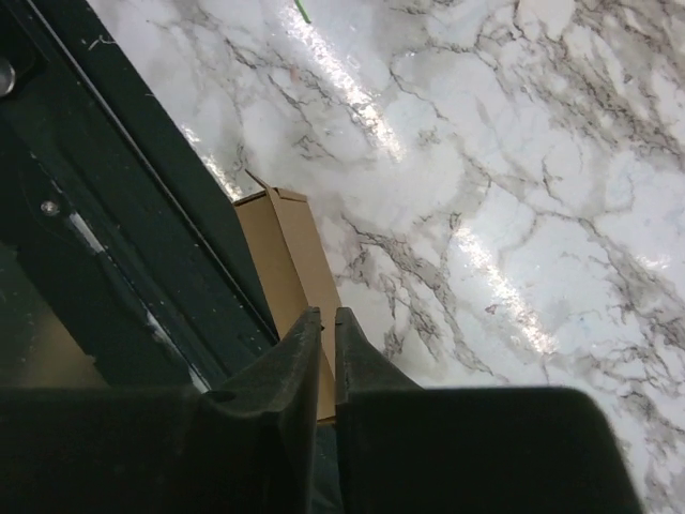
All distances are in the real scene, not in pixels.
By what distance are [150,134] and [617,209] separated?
34.1 centimetres

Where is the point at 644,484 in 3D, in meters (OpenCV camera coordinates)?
(0.219, 0.165, 0.304)

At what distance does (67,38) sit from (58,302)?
0.198 metres

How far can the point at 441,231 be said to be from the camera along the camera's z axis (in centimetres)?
30.1

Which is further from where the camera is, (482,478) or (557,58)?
(557,58)

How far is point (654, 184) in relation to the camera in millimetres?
289

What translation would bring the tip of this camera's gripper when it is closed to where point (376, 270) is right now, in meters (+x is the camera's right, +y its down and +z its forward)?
(0.028, -0.012, 0.156)

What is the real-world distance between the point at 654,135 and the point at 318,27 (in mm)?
246

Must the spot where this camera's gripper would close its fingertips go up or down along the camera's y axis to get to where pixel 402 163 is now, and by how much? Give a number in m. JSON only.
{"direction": "up", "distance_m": 0.088}

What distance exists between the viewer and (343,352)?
0.098 metres

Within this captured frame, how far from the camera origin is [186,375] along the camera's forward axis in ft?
1.041

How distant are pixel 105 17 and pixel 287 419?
358mm

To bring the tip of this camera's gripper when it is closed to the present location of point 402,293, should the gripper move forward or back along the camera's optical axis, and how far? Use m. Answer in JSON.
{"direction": "forward", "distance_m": 0.156}

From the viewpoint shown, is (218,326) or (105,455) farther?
(218,326)

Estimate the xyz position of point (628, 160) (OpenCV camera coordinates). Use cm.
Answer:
(19.7, -6.9, 28.9)

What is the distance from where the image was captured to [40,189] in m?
0.313

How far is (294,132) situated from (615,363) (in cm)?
28.5

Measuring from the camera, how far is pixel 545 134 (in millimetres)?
291

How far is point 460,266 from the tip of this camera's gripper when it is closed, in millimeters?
177

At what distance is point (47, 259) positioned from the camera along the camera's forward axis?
1.041 ft

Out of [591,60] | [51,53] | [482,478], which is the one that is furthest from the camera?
[51,53]

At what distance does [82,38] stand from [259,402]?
1.155 feet

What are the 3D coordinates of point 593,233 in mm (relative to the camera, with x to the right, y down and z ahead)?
(175, -18, 294)

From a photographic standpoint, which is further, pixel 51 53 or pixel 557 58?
pixel 51 53

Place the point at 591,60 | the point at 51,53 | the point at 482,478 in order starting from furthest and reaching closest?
the point at 51,53 → the point at 591,60 → the point at 482,478

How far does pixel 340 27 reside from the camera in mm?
294

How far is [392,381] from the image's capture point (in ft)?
0.264
